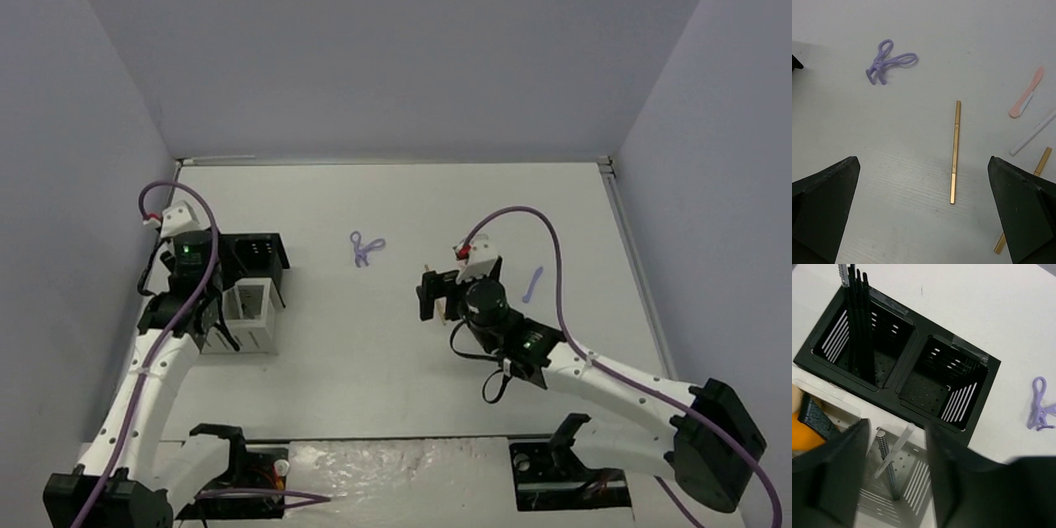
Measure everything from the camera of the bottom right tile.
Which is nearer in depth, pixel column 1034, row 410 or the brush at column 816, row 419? the brush at column 816, row 419
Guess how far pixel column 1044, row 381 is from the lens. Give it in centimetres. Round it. 41 centimetres
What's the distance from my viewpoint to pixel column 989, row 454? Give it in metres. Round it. 0.36 metres
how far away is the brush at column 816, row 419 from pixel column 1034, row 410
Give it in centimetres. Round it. 36 centimetres
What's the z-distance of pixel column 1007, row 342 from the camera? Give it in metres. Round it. 0.41 metres
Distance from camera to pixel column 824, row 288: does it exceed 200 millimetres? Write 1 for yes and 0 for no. 1
